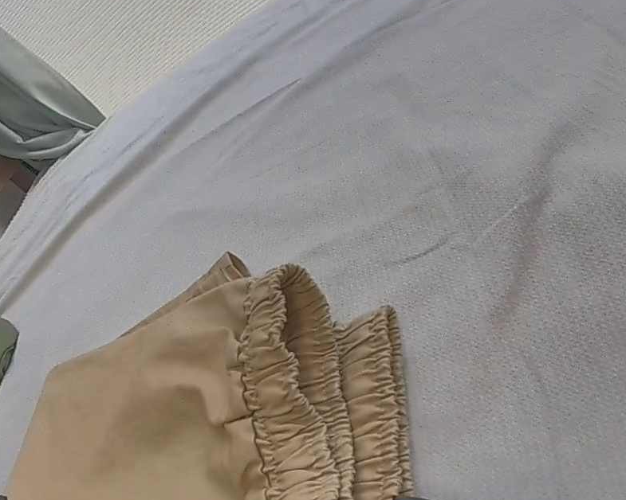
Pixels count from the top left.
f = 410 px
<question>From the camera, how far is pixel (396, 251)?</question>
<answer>21.9 centimetres.</answer>
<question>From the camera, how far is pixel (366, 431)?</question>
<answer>14.9 centimetres.</answer>
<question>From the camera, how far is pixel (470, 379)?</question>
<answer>15.7 centimetres.</answer>
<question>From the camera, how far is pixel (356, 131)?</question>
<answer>31.8 centimetres.</answer>
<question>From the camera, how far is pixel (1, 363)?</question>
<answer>38.5 centimetres.</answer>
